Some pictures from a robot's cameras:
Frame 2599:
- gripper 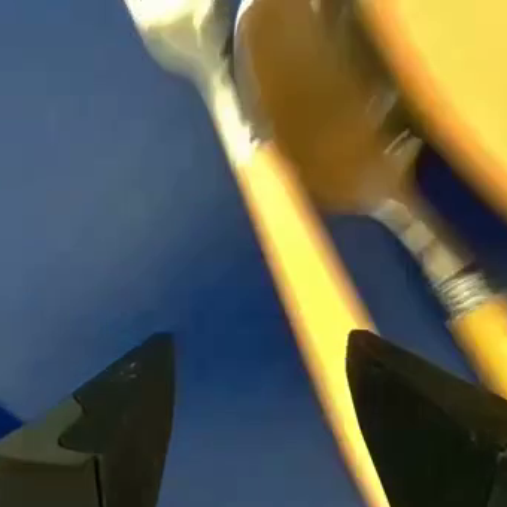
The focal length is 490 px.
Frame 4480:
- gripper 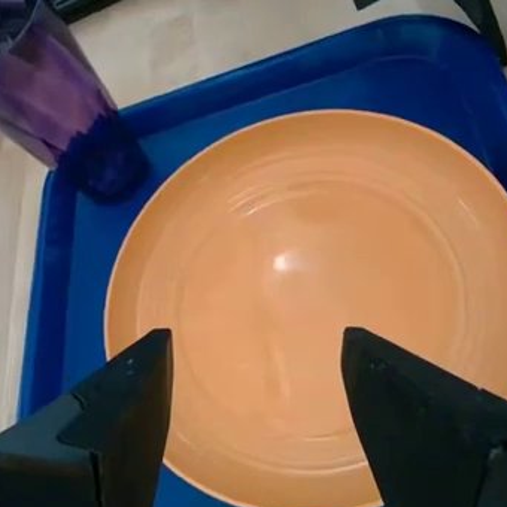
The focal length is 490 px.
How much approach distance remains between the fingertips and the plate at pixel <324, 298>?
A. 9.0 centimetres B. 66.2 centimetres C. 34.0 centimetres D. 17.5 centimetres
D
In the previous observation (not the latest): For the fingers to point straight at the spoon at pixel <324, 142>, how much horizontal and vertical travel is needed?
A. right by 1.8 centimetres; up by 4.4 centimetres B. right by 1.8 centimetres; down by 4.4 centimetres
A
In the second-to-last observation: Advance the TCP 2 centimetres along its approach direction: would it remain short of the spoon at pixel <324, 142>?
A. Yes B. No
A
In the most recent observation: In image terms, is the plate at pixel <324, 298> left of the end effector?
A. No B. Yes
A
